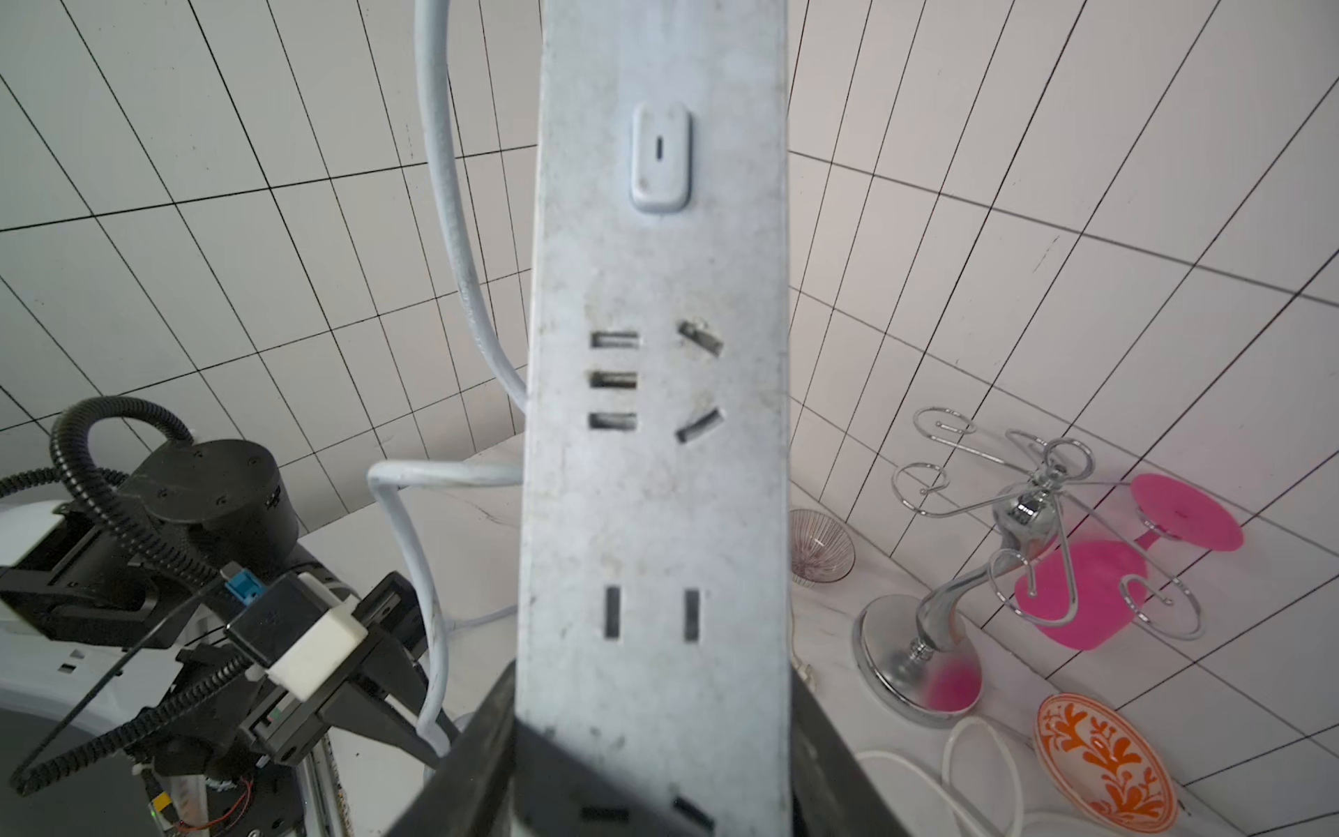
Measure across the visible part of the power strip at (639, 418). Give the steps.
Real span ≈ 4.2 cm
Opposite edges: (526, 418), (788, 418)
Span in the image = 788 − 526 = 262 px
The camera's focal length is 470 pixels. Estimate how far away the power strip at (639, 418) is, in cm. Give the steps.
Distance from the camera = focal length × real span ÷ span in the image = 470 × 4.2 ÷ 262 = 7.5 cm
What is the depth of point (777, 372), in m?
0.07
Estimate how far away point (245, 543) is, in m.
0.27
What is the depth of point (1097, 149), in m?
0.39
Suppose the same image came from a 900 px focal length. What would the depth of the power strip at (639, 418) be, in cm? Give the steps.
Distance from the camera = focal length × real span ÷ span in the image = 900 × 4.2 ÷ 262 = 14.4 cm
